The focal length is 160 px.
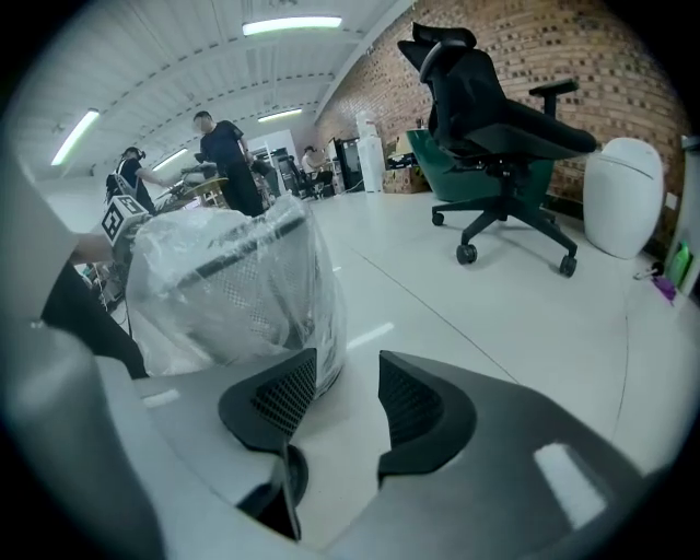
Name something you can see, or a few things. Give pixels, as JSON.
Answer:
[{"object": "bagged basket", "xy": [220, 284]}]

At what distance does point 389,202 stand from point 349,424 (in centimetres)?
163.0

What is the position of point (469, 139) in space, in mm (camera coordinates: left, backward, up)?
(-372, -353, 417)

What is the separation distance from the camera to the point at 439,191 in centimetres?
122.6

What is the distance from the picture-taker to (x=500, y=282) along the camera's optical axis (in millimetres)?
364

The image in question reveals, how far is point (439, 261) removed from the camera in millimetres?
512

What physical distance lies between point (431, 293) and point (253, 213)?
2.367m

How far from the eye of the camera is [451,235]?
65.9cm

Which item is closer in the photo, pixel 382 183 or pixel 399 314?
pixel 399 314

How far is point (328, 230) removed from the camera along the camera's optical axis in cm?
108.7

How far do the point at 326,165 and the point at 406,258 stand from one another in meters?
3.924

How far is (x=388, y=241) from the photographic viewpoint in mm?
734

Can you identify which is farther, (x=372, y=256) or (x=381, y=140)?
(x=381, y=140)

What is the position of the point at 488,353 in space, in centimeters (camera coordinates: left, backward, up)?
(-25.7, -23.4, -14.6)

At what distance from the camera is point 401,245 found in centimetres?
66.5

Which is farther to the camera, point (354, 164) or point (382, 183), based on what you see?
point (354, 164)

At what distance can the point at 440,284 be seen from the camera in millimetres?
422

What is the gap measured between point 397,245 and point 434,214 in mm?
311
